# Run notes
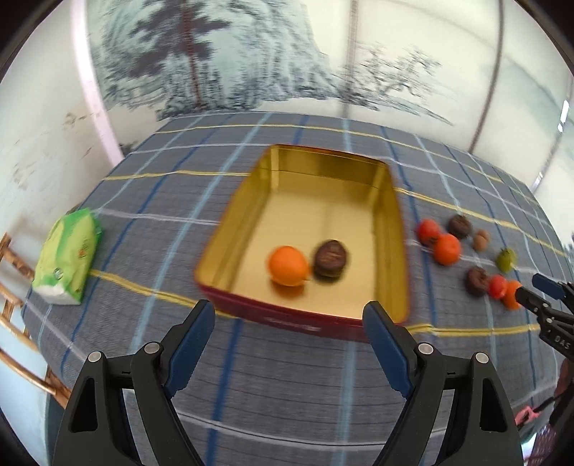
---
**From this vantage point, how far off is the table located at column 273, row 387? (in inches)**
6.1 inches

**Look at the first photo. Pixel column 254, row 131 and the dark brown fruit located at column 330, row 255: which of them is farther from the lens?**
pixel column 254, row 131

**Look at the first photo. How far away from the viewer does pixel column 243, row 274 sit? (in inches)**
8.8 inches

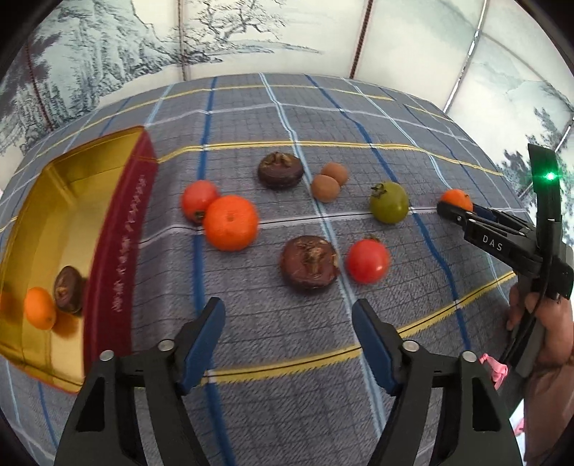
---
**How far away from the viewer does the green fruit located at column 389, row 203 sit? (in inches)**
6.6 inches

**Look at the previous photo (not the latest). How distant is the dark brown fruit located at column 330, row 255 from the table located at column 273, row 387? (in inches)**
5.3 inches

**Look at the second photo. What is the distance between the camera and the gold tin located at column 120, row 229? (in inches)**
4.9 inches

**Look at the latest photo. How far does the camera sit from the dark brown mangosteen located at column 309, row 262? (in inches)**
5.4 inches

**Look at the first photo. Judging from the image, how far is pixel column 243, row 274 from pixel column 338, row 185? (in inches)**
7.6 inches

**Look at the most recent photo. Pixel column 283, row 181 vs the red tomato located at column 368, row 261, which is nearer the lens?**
the red tomato located at column 368, row 261

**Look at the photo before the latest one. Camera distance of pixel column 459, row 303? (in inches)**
7.6 inches

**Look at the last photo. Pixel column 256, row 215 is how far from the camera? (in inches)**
5.9 inches

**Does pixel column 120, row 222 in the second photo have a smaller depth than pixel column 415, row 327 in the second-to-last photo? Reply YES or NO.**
YES

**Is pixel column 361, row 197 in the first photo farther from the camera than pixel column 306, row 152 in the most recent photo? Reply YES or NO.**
YES

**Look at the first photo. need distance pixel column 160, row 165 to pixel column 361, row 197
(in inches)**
15.0 inches

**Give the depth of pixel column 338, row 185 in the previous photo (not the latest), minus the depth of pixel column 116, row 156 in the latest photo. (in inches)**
5.3 inches

